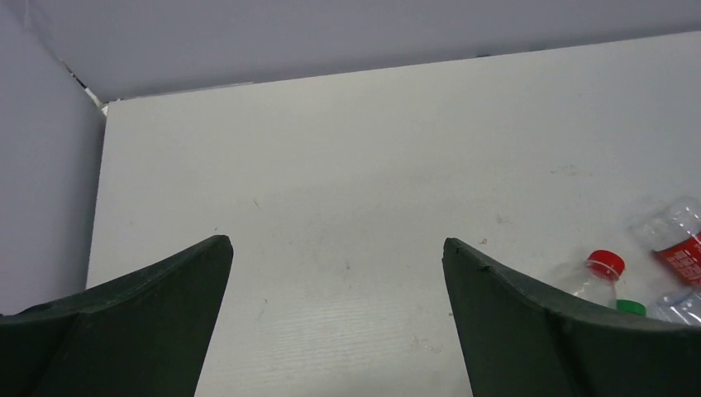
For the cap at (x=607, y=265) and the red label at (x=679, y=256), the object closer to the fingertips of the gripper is the cap.
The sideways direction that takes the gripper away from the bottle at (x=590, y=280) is left.
